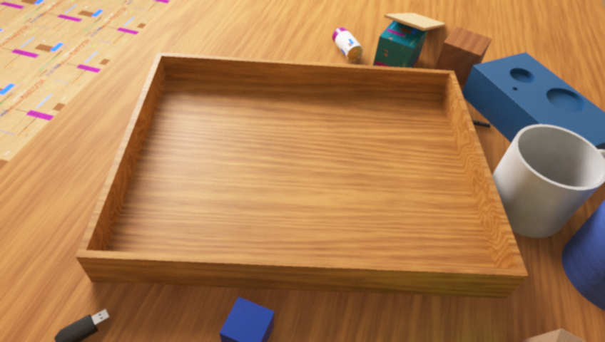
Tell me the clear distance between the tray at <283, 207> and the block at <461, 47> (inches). 1.7 inches
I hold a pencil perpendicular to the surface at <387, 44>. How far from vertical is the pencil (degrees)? 90°
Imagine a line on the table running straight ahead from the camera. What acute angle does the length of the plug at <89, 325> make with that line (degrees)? 50°
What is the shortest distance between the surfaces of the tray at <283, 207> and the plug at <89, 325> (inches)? 1.1 inches
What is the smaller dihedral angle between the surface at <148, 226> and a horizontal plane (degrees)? 0°
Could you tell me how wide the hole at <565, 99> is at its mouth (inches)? 1.8 inches
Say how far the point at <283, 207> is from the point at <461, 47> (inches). 13.3 inches
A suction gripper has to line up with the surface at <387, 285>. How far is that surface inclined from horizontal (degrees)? 90°
